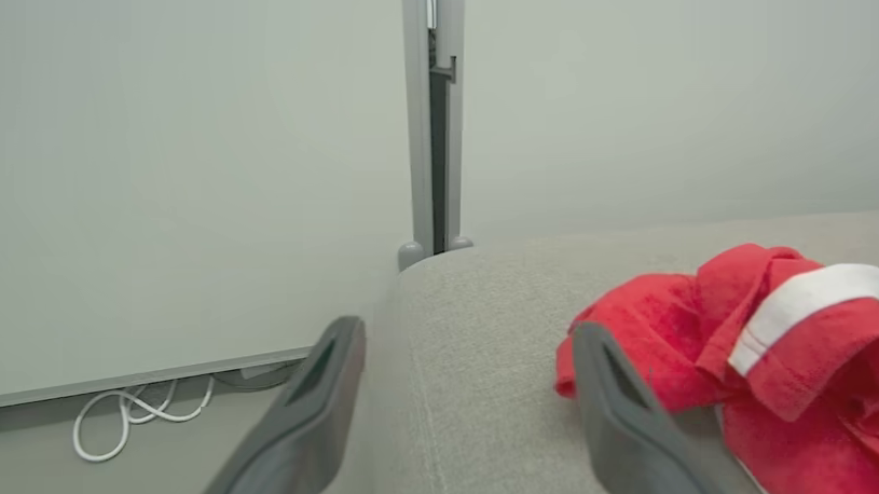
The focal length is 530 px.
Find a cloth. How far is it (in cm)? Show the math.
Position in the image: (747, 347)
Opposite edges: (735, 454), (870, 266)
Size in the image = sqrt((870 - 735)^2 + (454 - 266)^2) = 231 px
Actual size: about 10.9 cm
Distance = focal length * actual size / size in the image = 530 * 10.9 / 231 = 25.0 cm
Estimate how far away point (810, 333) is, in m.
0.214
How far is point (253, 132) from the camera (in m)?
0.666
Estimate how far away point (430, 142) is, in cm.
74.3
